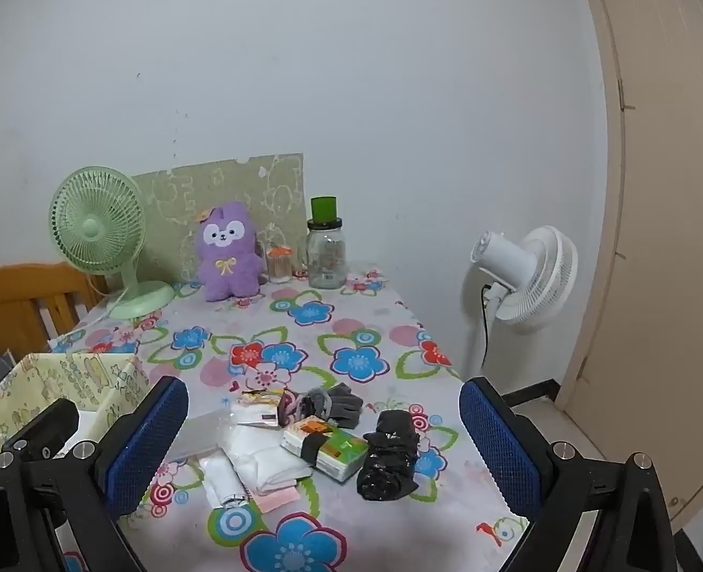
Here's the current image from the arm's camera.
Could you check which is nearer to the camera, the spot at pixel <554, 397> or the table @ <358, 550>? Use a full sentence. From the camera's viewpoint, the closer of the spot at pixel <554, 397> and the table @ <358, 550> is the table @ <358, 550>.
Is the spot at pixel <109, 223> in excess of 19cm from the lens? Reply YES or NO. YES
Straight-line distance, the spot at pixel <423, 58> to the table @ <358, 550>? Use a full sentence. distance from the spot at pixel <423, 58> to the table @ <358, 550> is roughly 92.7cm
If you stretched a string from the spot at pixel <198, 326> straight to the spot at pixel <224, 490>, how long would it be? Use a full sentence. The vector from the spot at pixel <198, 326> to the spot at pixel <224, 490> has a length of 36.6cm.
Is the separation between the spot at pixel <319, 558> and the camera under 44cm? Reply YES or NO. YES
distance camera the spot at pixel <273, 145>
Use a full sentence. The spot at pixel <273, 145> appears at a camera distance of 68.7cm.
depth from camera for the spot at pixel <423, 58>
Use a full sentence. Looking through the camera, the spot at pixel <423, 58> is about 66.6cm away.
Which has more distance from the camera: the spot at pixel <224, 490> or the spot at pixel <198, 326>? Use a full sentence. Comparing how far the spot at pixel <198, 326> and the spot at pixel <224, 490> are from the camera, the farther is the spot at pixel <198, 326>.
